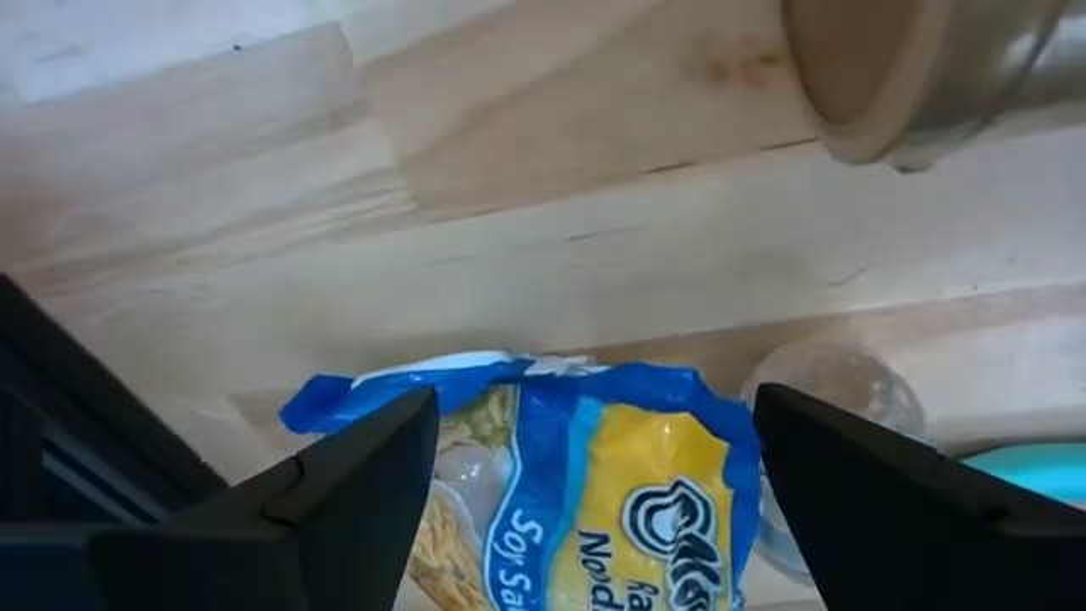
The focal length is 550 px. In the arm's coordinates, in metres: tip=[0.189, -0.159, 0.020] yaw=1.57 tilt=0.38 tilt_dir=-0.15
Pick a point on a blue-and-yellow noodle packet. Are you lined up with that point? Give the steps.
Blue-and-yellow noodle packet: at (577, 494)
Going straight down, the gripper lands at: (597, 306)
Gap right in the image ≈ -0.004 m
Gap up in the image ≈ -0.024 m
Image right, in the arm's axes = (cos(yaw), sin(yaw)) = (cos(1.57), sin(1.57)) = (0.001, 1.000)
Image up, in the arm's axes = (-sin(yaw), cos(yaw)) = (-1.000, 0.001)
Move = gap right × image right + gap up × image up = -0.004 × (0.001, 1.000) + (-0.024) × (-1.000, 0.001) = (0.024, -0.004) m
New position = tip + move = (0.189, -0.159) + (0.024, -0.004) = (0.213, -0.163) m
Length of the move = √(0.024² + (-0.004)²) = 0.024 m
Lined up (within 0.02 m)? 0.024 ≥ 0.02, so no
